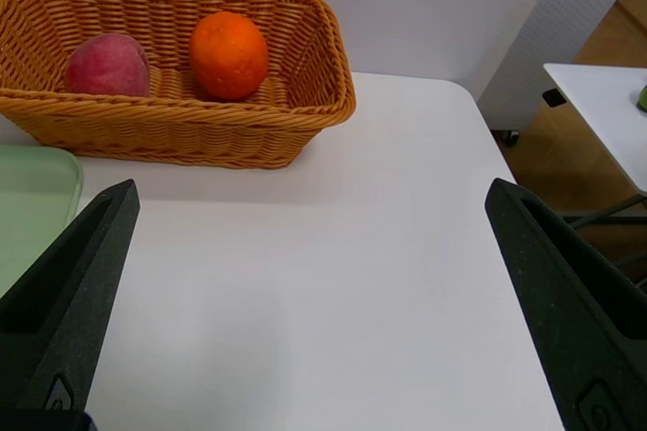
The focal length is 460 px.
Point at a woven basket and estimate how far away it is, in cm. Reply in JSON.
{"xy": [154, 126], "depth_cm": 34.5}
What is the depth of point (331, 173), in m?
0.426
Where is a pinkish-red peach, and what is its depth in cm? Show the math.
Position in the image: (108, 65)
Edge pixels: (68, 62), (147, 65)
Apparent size = √((147 − 68)² + (65 − 62)²) = 79 px
Actual size ≈ 6.0 cm
Depth = focal length × actual size ÷ apparent size = 460 × 6.0 ÷ 79 = 34.9 cm
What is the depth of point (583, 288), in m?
0.088
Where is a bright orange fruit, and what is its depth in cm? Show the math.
Position in the image: (228, 55)
Edge pixels: (190, 56), (269, 56)
Apparent size = 269 − 190 = 79 px
Actual size ≈ 7.0 cm
Depth = focal length × actual size ÷ apparent size = 460 × 7.0 ÷ 79 = 40.8 cm
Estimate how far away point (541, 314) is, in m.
0.101
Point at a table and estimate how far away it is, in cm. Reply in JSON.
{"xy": [281, 295], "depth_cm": 33.8}
